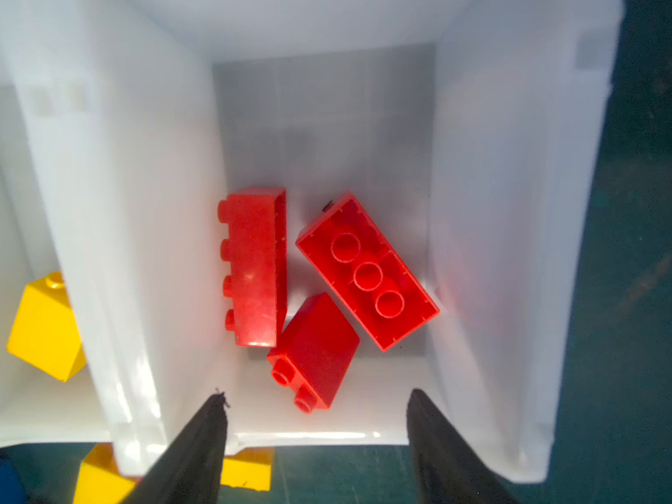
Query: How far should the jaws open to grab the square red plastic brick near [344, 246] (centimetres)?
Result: 3.1 cm
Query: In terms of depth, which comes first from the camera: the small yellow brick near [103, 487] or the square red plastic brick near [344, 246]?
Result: The square red plastic brick
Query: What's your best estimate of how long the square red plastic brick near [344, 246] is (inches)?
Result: 2.5 in
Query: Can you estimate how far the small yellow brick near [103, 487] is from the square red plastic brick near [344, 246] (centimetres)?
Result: 18.8 cm
